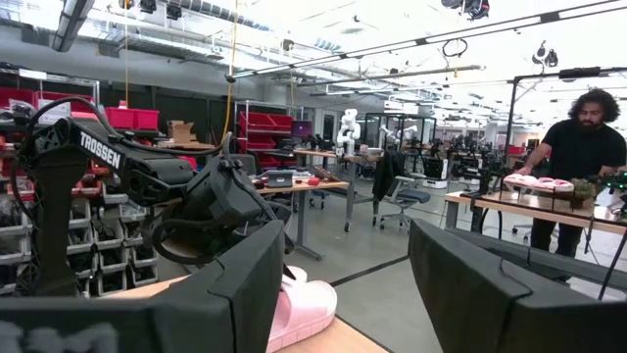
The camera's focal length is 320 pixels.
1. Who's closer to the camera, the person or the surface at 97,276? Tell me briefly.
The surface at 97,276 sits closer.
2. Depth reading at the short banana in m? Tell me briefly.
I can't spot any short banana.
